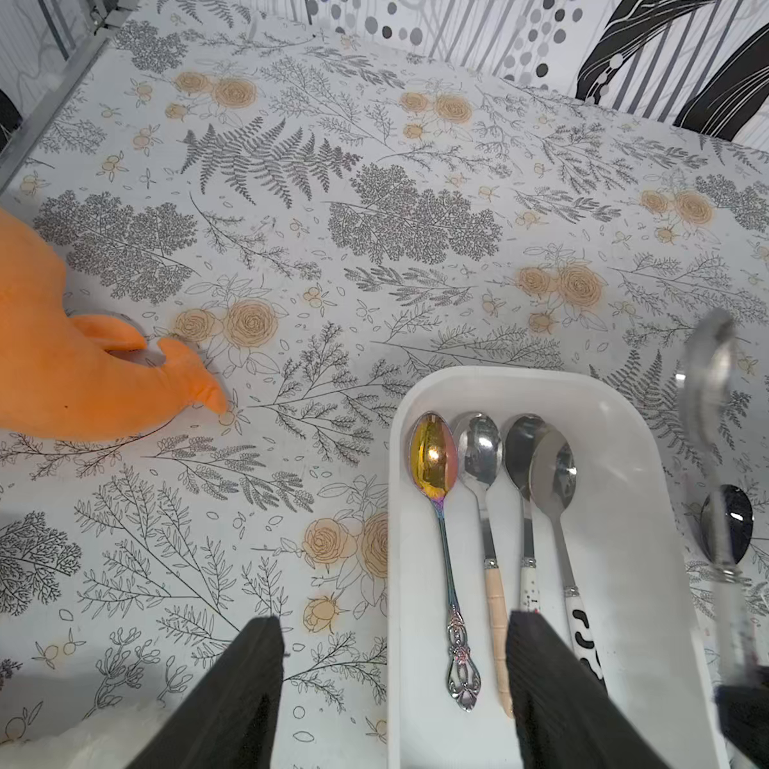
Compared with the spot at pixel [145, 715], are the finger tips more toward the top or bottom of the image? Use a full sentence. The finger tips are nearer the top of the image than the spot at pixel [145, 715].
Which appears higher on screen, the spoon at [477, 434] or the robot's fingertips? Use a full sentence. In the photo, the spoon at [477, 434] appears higher than the robot's fingertips.
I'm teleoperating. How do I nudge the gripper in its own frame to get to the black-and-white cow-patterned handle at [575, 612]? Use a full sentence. The TCP reaches the black-and-white cow-patterned handle at [575, 612] after a tool-frame translation of 12.0 cm to the right, 15.9 cm down and 12.5 cm forward.
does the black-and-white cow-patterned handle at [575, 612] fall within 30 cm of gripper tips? Yes.
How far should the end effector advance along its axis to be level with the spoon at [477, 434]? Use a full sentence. Looking down the gripper's axis, the fingertips are behind the spoon at [477, 434] by 18.7 cm.
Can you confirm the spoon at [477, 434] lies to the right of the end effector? Yes.
